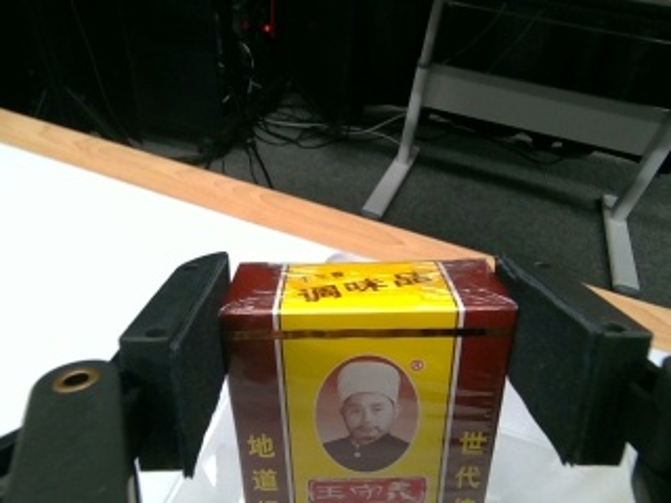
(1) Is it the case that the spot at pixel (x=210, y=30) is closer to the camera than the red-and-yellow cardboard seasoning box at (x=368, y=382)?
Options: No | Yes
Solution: No
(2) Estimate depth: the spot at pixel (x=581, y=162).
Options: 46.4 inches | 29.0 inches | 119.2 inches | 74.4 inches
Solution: 74.4 inches
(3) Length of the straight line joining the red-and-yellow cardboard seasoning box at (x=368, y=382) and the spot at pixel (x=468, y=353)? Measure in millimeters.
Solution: 20 millimeters.
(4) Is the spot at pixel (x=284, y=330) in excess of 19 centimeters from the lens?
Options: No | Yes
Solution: No
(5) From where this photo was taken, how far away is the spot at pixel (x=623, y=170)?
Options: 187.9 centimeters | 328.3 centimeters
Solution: 187.9 centimeters
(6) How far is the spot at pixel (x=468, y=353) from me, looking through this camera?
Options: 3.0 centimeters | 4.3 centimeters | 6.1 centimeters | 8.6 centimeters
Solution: 8.6 centimeters
